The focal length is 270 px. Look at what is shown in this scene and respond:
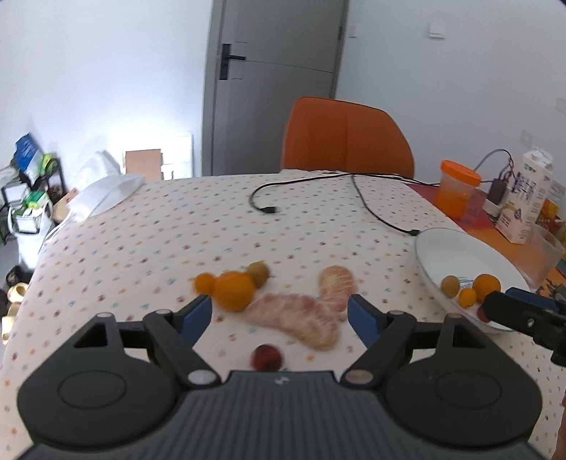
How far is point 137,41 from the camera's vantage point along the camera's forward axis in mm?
1110

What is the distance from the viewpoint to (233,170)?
5.823 ft

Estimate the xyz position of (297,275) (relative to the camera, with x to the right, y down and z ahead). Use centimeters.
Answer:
(1.6, 5.2, 30.3)

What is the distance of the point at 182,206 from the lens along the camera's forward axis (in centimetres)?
40.8

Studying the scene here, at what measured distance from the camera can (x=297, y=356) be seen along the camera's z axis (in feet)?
0.705

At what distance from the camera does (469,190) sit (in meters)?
0.478

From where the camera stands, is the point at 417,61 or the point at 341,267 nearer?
the point at 341,267

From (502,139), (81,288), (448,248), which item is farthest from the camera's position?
(502,139)

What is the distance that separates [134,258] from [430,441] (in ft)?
1.082

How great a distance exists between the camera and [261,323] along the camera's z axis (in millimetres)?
237

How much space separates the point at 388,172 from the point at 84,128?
171.8cm

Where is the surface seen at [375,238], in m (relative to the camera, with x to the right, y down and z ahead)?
(0.142, 0.013, 0.395)

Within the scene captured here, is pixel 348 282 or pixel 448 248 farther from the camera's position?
pixel 448 248

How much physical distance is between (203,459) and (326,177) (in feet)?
1.928

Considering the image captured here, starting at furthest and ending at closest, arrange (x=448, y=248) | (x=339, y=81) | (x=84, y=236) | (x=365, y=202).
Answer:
(x=339, y=81)
(x=365, y=202)
(x=448, y=248)
(x=84, y=236)

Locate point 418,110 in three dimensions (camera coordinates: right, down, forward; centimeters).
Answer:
(64.7, -57.4, 107.0)

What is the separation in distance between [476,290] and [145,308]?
0.377 meters

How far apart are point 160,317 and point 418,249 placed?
315 mm

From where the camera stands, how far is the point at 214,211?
405mm

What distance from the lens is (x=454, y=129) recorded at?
2.961 ft

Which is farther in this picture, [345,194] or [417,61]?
[417,61]

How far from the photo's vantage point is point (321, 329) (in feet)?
0.744

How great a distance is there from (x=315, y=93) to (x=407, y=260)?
1637mm
